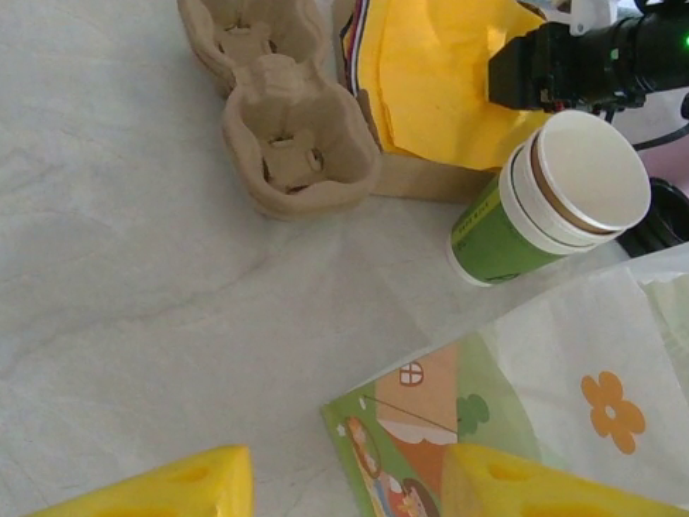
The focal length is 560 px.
Question: What distance separates the surface at <492, 28> from the camera? No need to be exact.
Answer: 52cm.

Question: Say the depth of the surface at <48, 20>. No need to be exact.
Answer: 42cm.

Question: Which is nearer to us in this shot, the surface at <132, 188> or the surface at <444, 262>?
Answer: The surface at <132, 188>.

Question: How far from the camera would you say the surface at <7, 302> is? No need to be exact.
Answer: 34cm.

